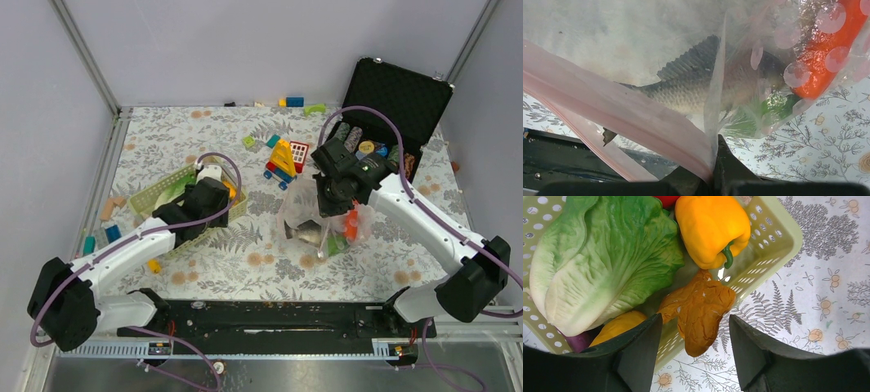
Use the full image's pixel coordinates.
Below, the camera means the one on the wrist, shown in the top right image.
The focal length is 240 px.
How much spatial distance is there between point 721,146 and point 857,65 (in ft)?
0.784

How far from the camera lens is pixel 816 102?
297 mm

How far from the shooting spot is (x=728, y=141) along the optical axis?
0.343m

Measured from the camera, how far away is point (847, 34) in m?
0.246

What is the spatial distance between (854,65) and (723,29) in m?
0.159

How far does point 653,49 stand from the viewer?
0.307m

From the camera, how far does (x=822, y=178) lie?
342 millimetres

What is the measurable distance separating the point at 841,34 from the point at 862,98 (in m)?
0.093

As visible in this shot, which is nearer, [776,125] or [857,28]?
[857,28]

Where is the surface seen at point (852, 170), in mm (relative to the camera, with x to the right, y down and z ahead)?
(226, 105, 328)

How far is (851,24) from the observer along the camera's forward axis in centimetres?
24.3

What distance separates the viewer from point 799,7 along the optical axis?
26.9cm

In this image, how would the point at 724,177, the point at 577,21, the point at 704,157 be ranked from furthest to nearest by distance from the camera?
the point at 577,21 → the point at 704,157 → the point at 724,177

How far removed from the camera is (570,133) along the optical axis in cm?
38.9

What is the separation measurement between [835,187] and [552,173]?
49.6 centimetres

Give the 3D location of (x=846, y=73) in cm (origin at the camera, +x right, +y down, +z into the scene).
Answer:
(17.7, -2.9, 27.2)

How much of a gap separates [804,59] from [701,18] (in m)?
0.126

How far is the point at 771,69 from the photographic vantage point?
278 millimetres

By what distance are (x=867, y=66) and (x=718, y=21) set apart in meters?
0.181

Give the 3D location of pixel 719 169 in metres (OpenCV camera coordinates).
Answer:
(0.008, 0.026, 0.086)

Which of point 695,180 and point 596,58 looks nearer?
point 695,180

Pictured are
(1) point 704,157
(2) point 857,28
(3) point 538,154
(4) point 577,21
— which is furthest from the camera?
(3) point 538,154

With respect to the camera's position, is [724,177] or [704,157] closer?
[724,177]
